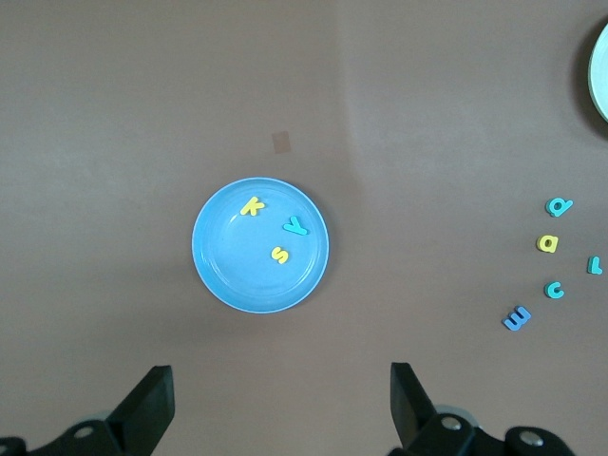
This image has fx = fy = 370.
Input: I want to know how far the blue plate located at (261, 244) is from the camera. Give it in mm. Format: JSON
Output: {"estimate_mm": 548}
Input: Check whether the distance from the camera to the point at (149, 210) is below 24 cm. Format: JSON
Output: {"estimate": false}
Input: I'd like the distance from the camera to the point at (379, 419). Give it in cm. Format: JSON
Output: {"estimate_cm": 57.6}
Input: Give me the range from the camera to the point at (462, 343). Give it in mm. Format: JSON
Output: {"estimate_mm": 560}
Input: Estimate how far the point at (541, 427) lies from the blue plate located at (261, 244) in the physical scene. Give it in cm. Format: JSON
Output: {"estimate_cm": 52.0}
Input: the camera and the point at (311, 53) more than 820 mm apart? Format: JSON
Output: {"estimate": false}
